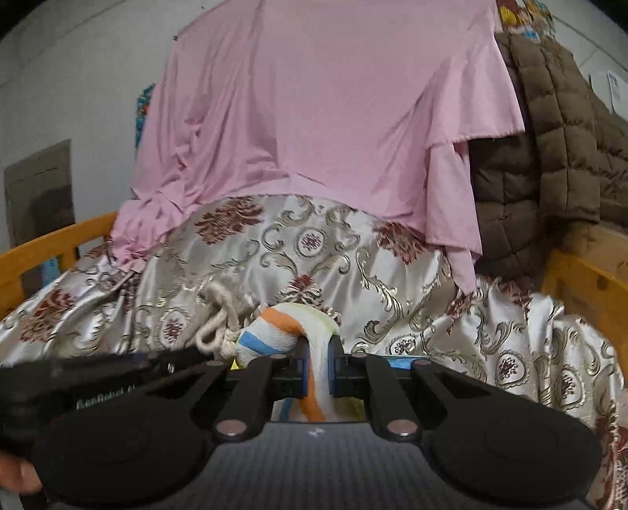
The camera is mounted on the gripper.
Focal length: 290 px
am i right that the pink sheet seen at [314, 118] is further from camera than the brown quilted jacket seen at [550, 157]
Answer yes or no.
yes
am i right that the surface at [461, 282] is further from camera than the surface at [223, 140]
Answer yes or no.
no
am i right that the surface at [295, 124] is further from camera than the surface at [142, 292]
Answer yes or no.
yes
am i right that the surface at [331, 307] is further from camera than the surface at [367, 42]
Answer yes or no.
no
